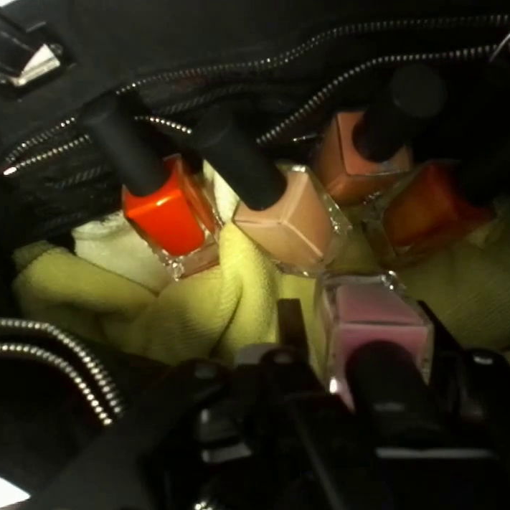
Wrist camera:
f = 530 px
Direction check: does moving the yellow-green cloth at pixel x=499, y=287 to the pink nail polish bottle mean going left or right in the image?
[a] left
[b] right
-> [a] left
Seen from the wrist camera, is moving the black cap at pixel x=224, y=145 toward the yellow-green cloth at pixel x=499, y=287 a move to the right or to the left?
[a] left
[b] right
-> [b] right
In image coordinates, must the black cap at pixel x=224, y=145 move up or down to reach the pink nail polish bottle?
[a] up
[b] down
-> [b] down
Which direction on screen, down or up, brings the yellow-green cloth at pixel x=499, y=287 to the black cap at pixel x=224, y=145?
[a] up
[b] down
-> [a] up
